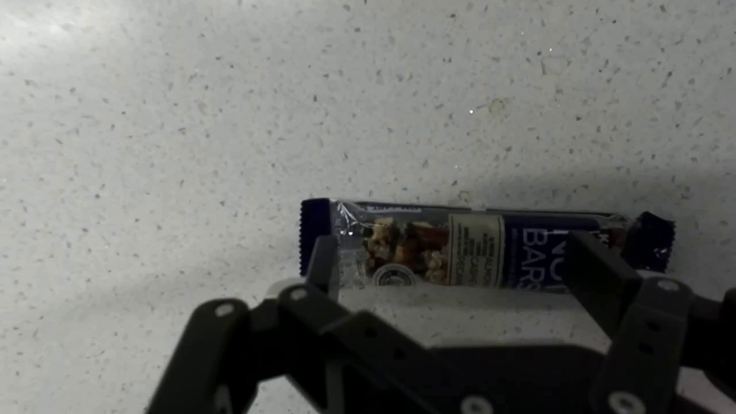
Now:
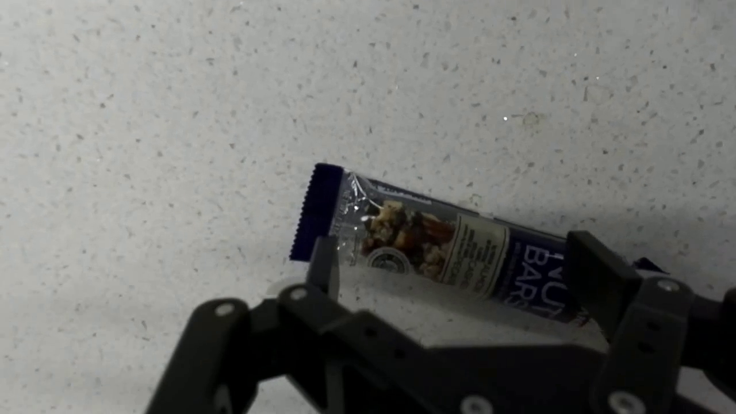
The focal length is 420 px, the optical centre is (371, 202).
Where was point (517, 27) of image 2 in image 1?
[458, 22]
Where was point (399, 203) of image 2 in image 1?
[390, 219]
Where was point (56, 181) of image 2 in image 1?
[74, 275]
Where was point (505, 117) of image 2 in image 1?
[470, 111]
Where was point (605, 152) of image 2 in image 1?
[578, 118]
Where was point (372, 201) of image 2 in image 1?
[364, 223]
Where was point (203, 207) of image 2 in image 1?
[211, 266]
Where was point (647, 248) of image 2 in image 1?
[647, 201]
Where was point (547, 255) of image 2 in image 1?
[546, 233]
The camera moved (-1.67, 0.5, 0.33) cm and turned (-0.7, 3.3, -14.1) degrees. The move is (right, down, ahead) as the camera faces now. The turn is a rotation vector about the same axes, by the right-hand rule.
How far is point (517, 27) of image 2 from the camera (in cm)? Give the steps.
Match in image 1: (458, 22)
Lens distortion: small
With the camera's turn undone = (458, 22) rotated by (0.7, -3.3, 14.1) degrees = (475, 42)
Disparity in x = 475 - 517 = -42 px
Pixels from centre = 475 - 371 = 104 px
Depth = (focal length * move right - pixels from centre * move ahead) / disparity = (420 * (-1.67) - 104 * 0.33) / (-42) = (-701.4 - 34.32) / (-42) = -735.72 / (-42) = 17.5 cm
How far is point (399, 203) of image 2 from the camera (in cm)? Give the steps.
Match in image 1: (390, 219)
Lens distortion: small
With the camera's turn undone = (390, 219) rotated by (0.7, -3.3, 14.1) degrees = (362, 215)
Disparity in x = 362 - 399 = -37 px
Pixels from centre = 362 - 371 = -9 px
Depth = (focal length * move right - pixels from centre * move ahead) / disparity = (420 * (-1.67) - (-9) * 0.33) / (-37) = (-701.4 - (-2.97)) / (-37) = -698.43 / (-37) = 18.9 cm
